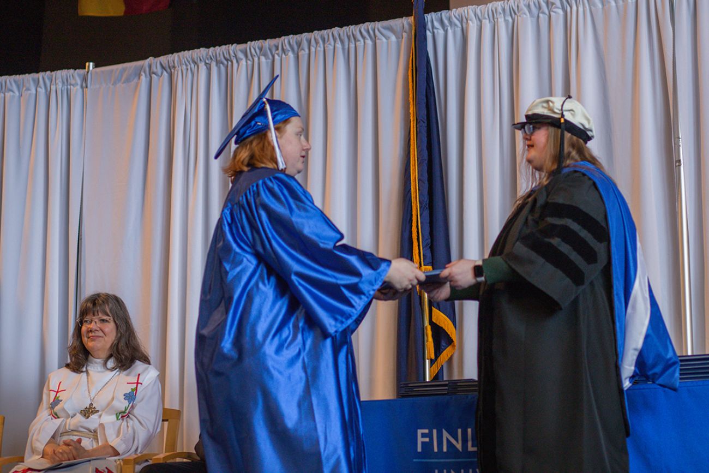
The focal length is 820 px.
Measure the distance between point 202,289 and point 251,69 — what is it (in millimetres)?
2353

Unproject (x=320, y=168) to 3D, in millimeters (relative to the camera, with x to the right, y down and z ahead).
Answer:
(-183, -365, 4422)

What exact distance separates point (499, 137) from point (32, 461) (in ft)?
8.74

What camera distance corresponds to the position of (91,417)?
3857 millimetres

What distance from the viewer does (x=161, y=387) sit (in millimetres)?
4570

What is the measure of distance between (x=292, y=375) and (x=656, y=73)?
2408 millimetres

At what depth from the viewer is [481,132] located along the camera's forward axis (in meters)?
4.11

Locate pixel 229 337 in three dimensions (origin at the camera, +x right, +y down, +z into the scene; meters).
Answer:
(-0.37, 0.30, 2.47)

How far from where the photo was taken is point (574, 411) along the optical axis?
246 cm

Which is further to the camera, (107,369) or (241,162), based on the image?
(107,369)

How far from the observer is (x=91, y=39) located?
5.35 meters

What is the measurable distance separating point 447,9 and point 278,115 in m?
2.13

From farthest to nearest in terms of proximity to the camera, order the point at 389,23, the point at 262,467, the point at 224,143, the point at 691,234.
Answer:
the point at 389,23
the point at 691,234
the point at 224,143
the point at 262,467

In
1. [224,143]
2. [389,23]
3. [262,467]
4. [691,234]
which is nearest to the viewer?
[262,467]

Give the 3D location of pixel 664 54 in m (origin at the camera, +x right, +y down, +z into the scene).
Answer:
(1.42, -0.84, 3.78)

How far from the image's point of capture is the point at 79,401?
3.92m

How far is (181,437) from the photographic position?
14.7ft

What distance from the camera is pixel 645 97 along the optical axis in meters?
3.77

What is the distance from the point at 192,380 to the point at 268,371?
220 cm

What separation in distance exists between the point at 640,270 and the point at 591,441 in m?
0.59

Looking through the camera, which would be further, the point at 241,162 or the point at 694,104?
the point at 694,104

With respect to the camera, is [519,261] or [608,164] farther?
[608,164]

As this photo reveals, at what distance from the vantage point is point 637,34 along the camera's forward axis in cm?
386
